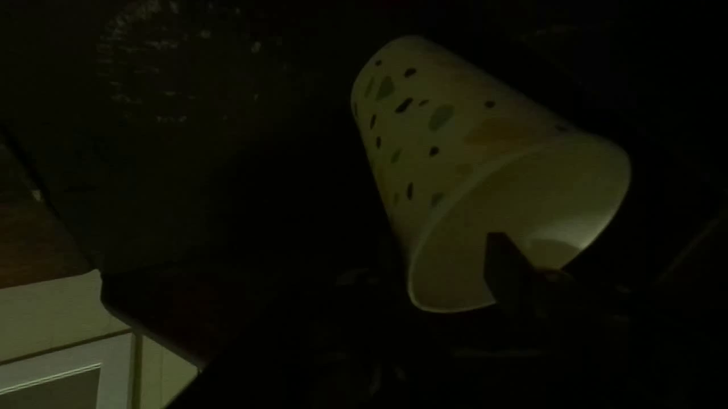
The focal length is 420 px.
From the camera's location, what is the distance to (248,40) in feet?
0.583

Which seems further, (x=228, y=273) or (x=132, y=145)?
(x=228, y=273)

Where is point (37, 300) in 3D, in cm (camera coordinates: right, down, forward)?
(-54.1, 15.3, 68.6)

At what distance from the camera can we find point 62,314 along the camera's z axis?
0.676 meters

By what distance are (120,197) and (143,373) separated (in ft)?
1.769

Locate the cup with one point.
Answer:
(437, 119)

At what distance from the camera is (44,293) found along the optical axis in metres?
0.694

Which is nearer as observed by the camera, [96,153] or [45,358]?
[96,153]

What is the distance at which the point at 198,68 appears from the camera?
179 millimetres

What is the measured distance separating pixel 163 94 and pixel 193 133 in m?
0.023

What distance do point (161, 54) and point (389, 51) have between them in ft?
0.316

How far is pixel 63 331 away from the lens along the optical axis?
66.0 centimetres

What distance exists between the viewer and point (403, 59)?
0.180 metres

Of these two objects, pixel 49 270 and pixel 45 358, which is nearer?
pixel 49 270

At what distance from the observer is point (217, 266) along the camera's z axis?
0.836 ft

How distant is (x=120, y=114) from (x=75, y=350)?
0.629 m

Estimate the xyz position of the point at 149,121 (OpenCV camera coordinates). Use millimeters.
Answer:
(-98, -39, 189)

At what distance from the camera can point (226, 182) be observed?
0.744 ft
